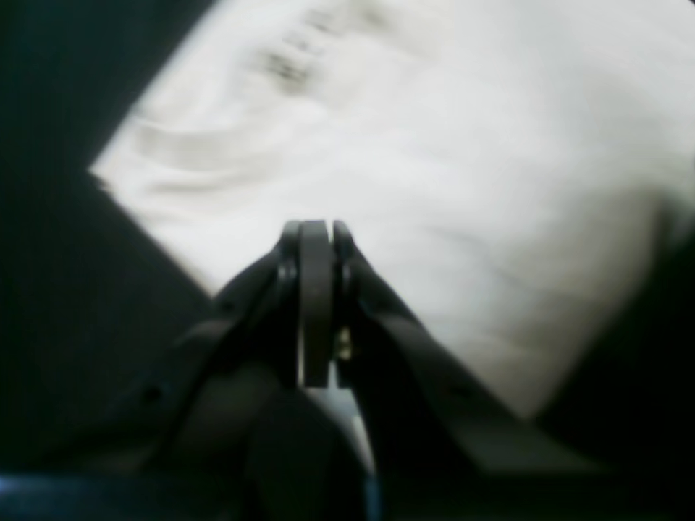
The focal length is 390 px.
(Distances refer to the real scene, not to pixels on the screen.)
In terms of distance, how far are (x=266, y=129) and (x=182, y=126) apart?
4.8cm

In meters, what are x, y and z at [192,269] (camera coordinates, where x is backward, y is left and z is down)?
(-0.188, 0.077, 0.004)

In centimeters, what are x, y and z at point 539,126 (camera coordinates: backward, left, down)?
(-16.7, -7.7, -5.5)

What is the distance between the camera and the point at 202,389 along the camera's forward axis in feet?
0.207

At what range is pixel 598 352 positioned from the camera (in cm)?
15.2

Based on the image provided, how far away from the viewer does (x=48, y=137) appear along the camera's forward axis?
0.220m

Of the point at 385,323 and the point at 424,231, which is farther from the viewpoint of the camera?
the point at 424,231

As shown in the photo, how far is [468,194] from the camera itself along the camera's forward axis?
16.9cm

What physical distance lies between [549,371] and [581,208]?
0.209 ft

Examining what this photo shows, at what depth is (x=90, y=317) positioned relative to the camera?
0.641 ft

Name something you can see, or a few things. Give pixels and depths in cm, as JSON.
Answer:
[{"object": "T-shirt", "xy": [420, 145], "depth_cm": 17.6}]

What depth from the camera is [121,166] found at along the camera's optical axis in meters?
0.206

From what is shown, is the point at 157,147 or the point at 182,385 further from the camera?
the point at 157,147

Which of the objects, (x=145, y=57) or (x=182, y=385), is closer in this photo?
(x=182, y=385)

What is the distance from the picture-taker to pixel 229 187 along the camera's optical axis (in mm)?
191

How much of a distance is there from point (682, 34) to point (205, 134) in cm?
20.7

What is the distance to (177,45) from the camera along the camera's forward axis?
0.210 meters

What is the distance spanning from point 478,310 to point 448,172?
59mm
